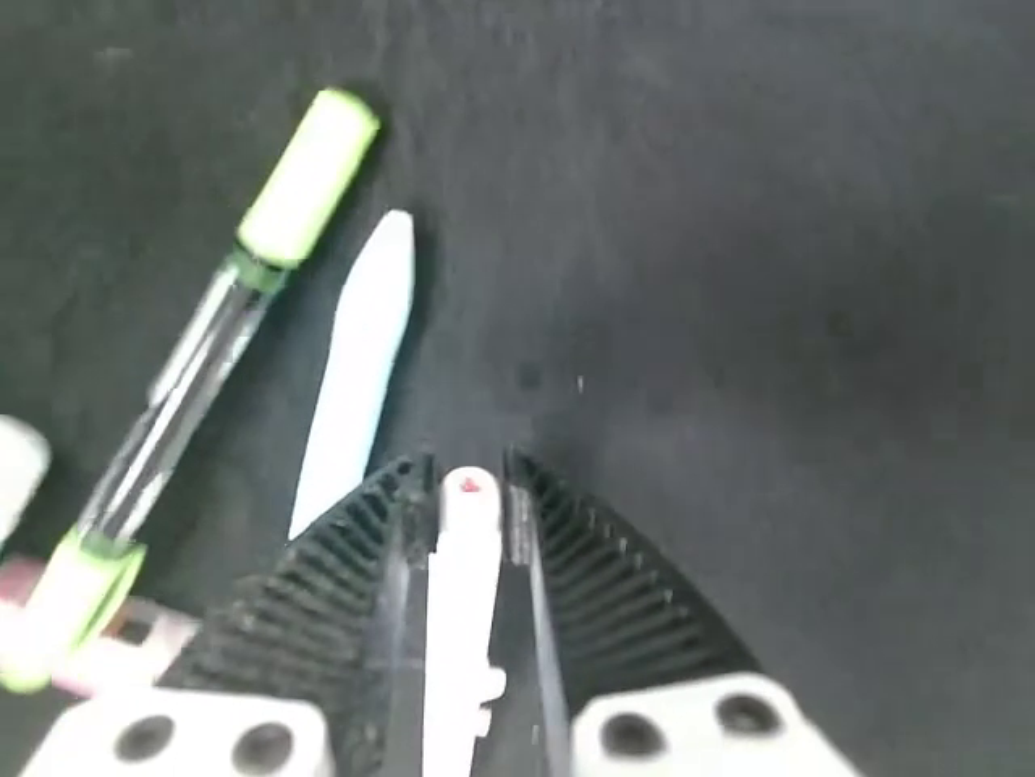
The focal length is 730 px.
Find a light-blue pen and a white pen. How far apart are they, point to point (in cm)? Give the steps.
Light-blue pen: at (359, 365), depth: about 13.3 cm
White pen: at (461, 583), depth: about 12.8 cm
Offset in the image plane: about 4.3 cm
Depth offset = 13.3 - 12.8 = 0.5 cm
Distance = sqrt(offset in the image plane^2 + depth offset^2) = sqrt(4.3^2 + 0.5^2) = 4.3 cm
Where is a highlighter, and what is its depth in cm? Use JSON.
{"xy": [243, 324], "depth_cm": 13.1}
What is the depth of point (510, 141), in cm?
11.8
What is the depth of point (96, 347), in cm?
14.1
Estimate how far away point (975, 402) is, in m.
0.136
